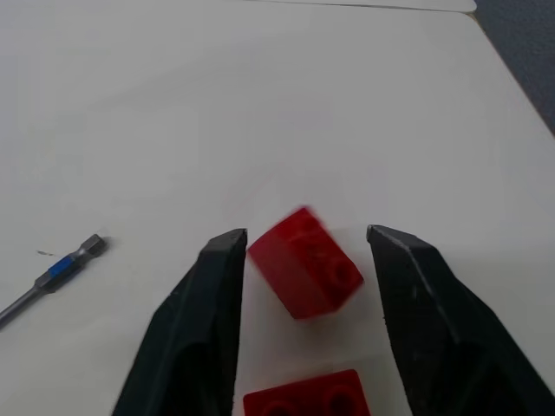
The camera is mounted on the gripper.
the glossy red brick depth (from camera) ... 96 mm
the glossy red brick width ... 25 mm
